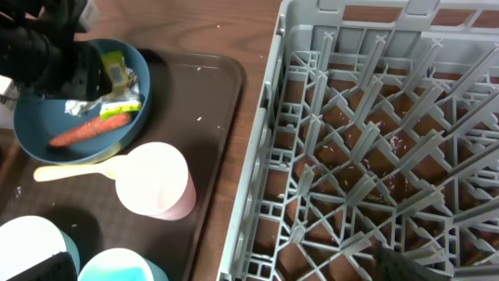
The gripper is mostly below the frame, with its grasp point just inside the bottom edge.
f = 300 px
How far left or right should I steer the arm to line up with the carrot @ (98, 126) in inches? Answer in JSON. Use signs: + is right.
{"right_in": -6.5}
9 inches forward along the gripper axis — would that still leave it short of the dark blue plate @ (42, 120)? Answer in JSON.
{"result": true}
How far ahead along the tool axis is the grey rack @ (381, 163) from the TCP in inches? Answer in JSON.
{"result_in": 9.8}
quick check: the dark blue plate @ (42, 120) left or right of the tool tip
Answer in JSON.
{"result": "left"}
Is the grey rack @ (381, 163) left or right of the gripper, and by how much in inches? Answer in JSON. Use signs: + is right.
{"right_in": 7.4}
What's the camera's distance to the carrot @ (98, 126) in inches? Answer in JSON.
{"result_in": 16.1}
